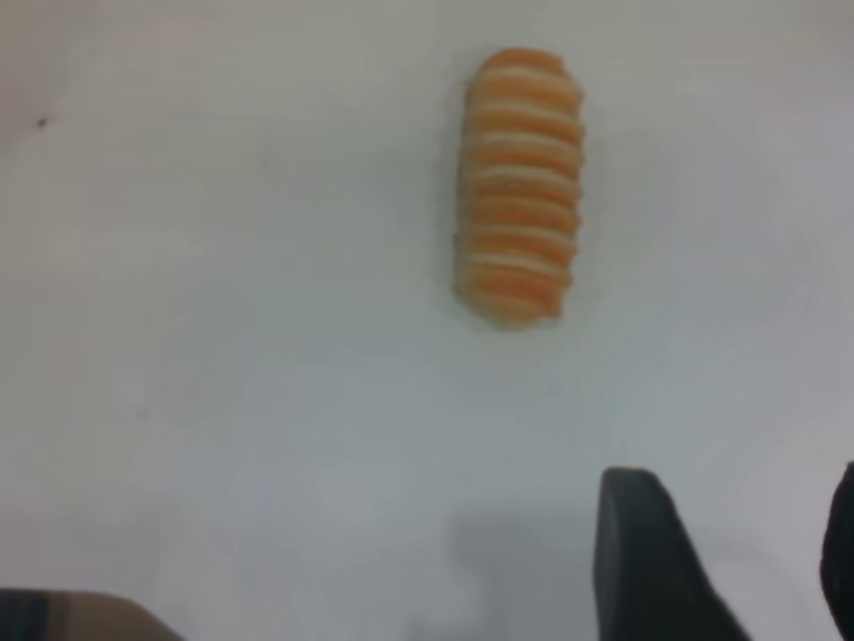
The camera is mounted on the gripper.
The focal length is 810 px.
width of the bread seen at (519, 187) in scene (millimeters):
61
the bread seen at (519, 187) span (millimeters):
145
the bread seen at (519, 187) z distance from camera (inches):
15
